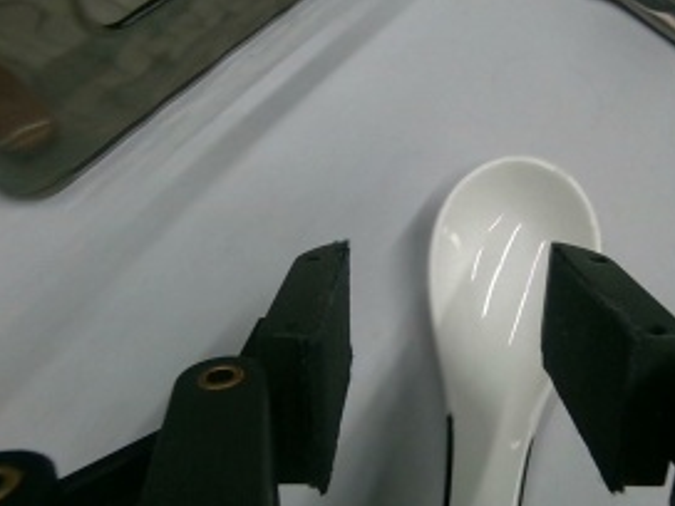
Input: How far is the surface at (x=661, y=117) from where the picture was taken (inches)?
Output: Roughly 7.0 inches.
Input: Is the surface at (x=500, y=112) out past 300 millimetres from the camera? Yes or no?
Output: No.
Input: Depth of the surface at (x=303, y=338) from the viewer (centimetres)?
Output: Roughly 7.2 centimetres.
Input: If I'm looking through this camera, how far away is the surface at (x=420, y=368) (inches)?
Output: Roughly 5.2 inches.
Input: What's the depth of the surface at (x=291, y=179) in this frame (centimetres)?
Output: Roughly 15.7 centimetres.
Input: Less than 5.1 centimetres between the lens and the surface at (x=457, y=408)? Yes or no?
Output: No.
